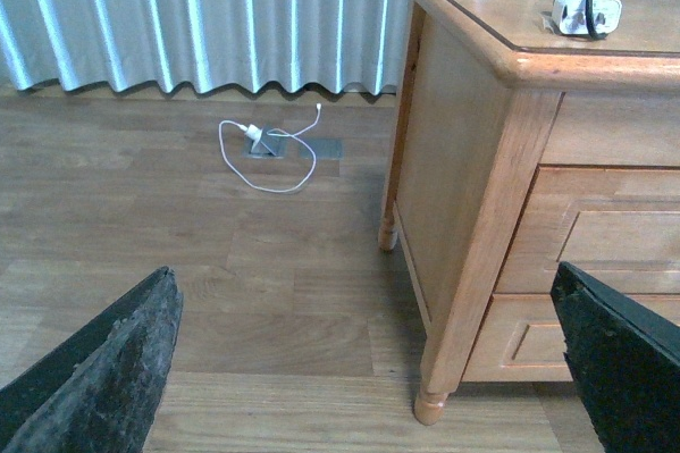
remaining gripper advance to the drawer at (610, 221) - 26.0 cm
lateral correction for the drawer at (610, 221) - Right
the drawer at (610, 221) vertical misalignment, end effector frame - Down: 15.4 cm
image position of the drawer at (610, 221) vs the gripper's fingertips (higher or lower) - Higher
